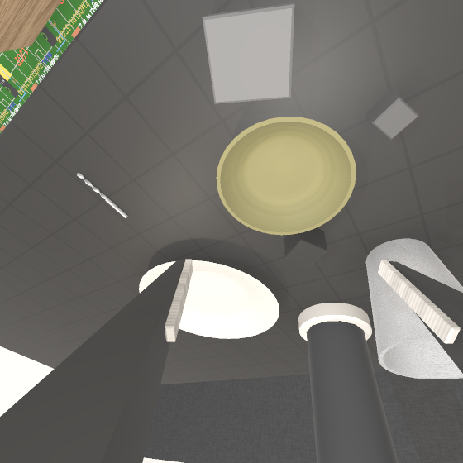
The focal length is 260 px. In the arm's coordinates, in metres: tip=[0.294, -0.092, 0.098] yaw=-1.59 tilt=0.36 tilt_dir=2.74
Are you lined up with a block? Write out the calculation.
Block: at (250, 53)
Going straight down, the gripper lands at: (283, 135)
Offset right in the picture ≈ -0.025 m
Offset up in the picture ≈ 0.051 m
Picture right, in the arm's axes = (cos(yaw), sin(yaw)) = (cos(-1.59), sin(-1.59)) = (-0.019, -1.000)
Picture up, in the arm's axes = (-sin(yaw), cos(yaw)) = (1.000, -0.019)
Move = offset right × picture right + offset up × picture up = -0.025 × (-0.019, -1.000) + 0.051 × (1.000, -0.019) = (0.051, 0.024) m
Goal = tip + move = (0.294, -0.092) + (0.051, 0.024) = (0.345, -0.068) m
Distance to move = √(0.051² + 0.024²) = 0.056 m
Lined up (within 0.02 m)? 0.056 ≥ 0.02, so no
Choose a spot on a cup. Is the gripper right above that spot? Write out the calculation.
Cup: at (403, 318)
Going straight down, the gripper lands at: (283, 135)
Offset right in the picture ≈ 0.099 m
Offset up in the picture ≈ -0.096 m
Picture right, in the arm's axes = (cos(yaw), sin(yaw)) = (cos(-1.59), sin(-1.59)) = (-0.019, -1.000)
Picture up, in the arm's axes = (-sin(yaw), cos(yaw)) = (1.000, -0.019)
Move = offset right × picture right + offset up × picture up = 0.099 × (-0.019, -1.000) + (-0.096) × (1.000, -0.019) = (-0.098, -0.097) m
Goal = tip + move = (0.294, -0.092) + (-0.098, -0.097) = (0.196, -0.189) m
Distance to move = √((-0.098)² + (-0.097)²) = 0.138 m
Lined up (within 0.02 m)? 0.138 ≥ 0.02, so no
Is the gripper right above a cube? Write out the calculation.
Cube: at (391, 114)
Going straight down, the gripper lands at: (283, 135)
Offset right in the picture ≈ 0.061 m
Offset up in the picture ≈ 0.022 m
Picture right, in the arm's axes = (cos(yaw), sin(yaw)) = (cos(-1.59), sin(-1.59)) = (-0.019, -1.000)
Picture up, in the arm's axes = (-sin(yaw), cos(yaw)) = (1.000, -0.019)
Move = offset right × picture right + offset up × picture up = 0.061 × (-0.019, -1.000) + 0.022 × (1.000, -0.019) = (0.021, -0.061) m
Goal = tip + move = (0.294, -0.092) + (0.021, -0.061) = (0.315, -0.153) m
Distance to move = √(0.021² + (-0.061)²) = 0.065 m
Lined up (within 0.02 m)? 0.065 ≥ 0.02, so no
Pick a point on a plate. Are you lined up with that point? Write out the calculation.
Plate: at (222, 302)
Going straight down, the gripper lands at: (283, 135)
Offset right in the picture ≈ -0.047 m
Offset up in the picture ≈ -0.235 m
Picture right, in the arm's axes = (cos(yaw), sin(yaw)) = (cos(-1.59), sin(-1.59)) = (-0.019, -1.000)
Picture up, in the arm's axes = (-sin(yaw), cos(yaw)) = (1.000, -0.019)
Move = offset right × picture right + offset up × picture up = -0.047 × (-0.019, -1.000) + (-0.235) × (1.000, -0.019) = (-0.234, 0.051) m
Goal = tip + move = (0.294, -0.092) + (-0.234, 0.051) = (0.060, -0.041) m
Distance to move = √((-0.234)² + 0.051²) = 0.239 m
Lined up (within 0.02 m)? 0.239 ≥ 0.02, so no
